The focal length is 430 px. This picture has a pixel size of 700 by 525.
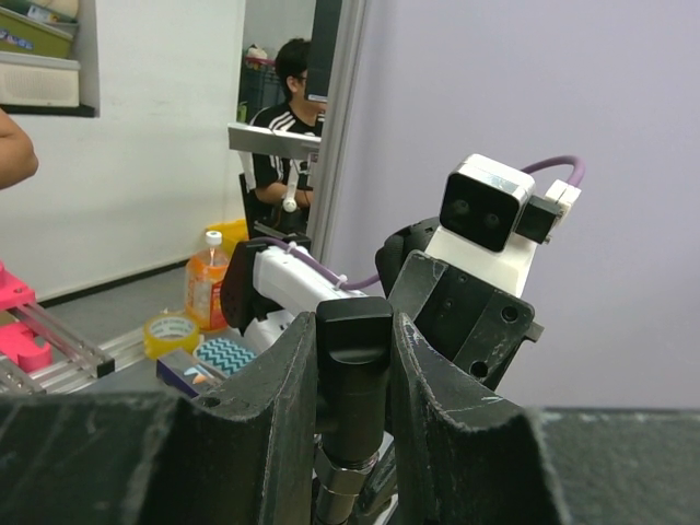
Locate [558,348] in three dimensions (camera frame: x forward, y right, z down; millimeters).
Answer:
(622, 290, 115)

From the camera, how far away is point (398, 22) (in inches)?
24.08

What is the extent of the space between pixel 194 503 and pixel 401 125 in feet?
2.157

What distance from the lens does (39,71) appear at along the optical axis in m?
1.779

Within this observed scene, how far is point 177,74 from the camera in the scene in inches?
88.38

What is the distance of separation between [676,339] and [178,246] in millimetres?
2587

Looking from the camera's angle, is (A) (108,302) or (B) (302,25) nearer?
(A) (108,302)

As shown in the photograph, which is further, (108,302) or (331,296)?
(108,302)

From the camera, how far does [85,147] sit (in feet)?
6.513

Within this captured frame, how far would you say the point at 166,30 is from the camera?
6.936ft

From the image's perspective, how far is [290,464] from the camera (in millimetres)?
77

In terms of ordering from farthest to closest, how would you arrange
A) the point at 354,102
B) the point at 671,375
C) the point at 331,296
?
the point at 354,102 → the point at 671,375 → the point at 331,296

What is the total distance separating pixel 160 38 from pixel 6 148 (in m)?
1.647

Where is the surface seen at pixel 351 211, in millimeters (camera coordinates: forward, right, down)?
(734, -12, -98)

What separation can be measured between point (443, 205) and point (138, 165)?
237.5 cm

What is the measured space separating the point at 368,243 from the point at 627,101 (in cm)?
40.9

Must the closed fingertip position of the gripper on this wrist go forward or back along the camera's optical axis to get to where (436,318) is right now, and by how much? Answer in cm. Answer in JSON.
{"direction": "forward", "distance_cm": 8.8}

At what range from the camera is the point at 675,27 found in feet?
1.529

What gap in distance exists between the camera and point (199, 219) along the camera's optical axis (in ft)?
8.843

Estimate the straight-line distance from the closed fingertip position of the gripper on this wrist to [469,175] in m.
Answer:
0.116

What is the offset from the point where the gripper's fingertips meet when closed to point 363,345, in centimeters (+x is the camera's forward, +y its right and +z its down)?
(-1.2, 0.3, 0.6)

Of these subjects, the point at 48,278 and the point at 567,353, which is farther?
the point at 48,278

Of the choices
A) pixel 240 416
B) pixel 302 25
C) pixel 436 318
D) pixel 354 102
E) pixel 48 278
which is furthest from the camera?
pixel 302 25

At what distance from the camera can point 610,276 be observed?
0.564m

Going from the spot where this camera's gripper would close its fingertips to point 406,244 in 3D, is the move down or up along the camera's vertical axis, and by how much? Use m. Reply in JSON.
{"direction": "up", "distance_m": 0.036}

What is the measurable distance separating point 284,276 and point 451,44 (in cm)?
39.5

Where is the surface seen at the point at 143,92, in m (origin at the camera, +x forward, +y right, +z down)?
(2.124, -1.071, -0.882)
